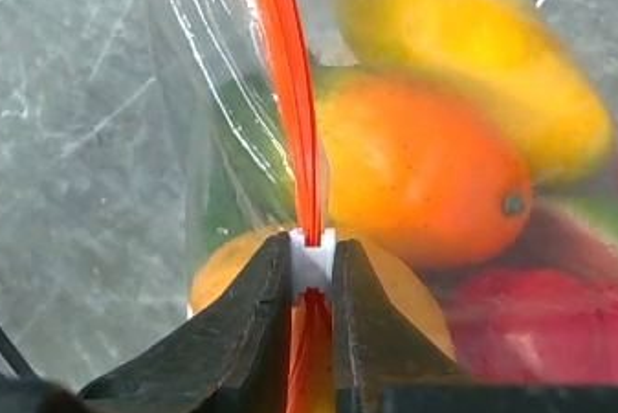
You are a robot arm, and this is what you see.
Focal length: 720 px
In this image, how far are the gripper's fingertips from the bag at (x=364, y=85)?
[1] 1.3 inches
[2] 4.3 inches
[3] 2.3 inches
[4] 8.1 inches
3
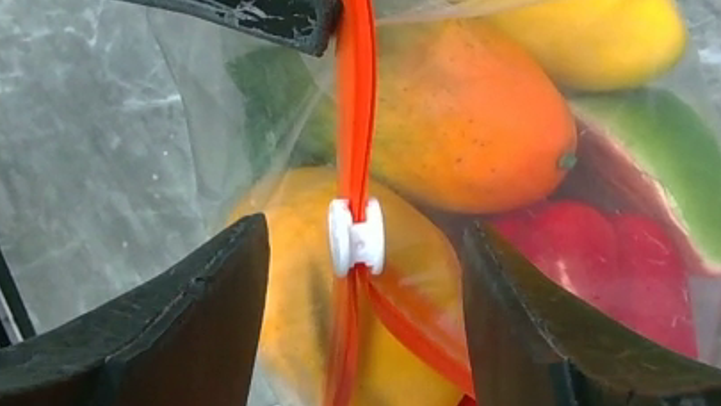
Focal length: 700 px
In this image, how far are the gripper's fingertips from the food at (x=650, y=154)?
[1] 3.7 inches
[2] 1.0 inches
[3] 1.9 inches
[4] 0.5 inches
1
